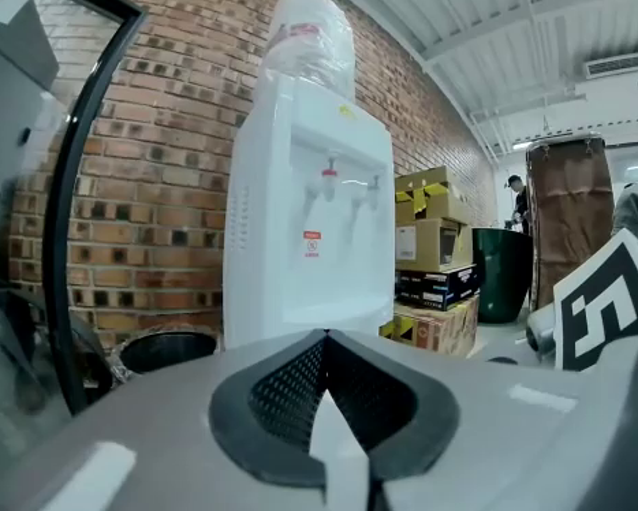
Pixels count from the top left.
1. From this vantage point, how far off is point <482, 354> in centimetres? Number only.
89.4
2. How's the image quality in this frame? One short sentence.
It's bright enough but somewhat soft, with strong wide-angle distortion.
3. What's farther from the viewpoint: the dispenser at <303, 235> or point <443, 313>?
point <443, 313>
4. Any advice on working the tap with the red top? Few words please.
Go gently, it may run hot.
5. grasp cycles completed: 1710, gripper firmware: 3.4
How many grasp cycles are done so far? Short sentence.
1710 grasp cycles have been completed.
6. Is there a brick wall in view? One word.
Yes
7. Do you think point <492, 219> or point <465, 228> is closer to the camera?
point <465, 228>
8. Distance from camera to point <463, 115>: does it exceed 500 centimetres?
No
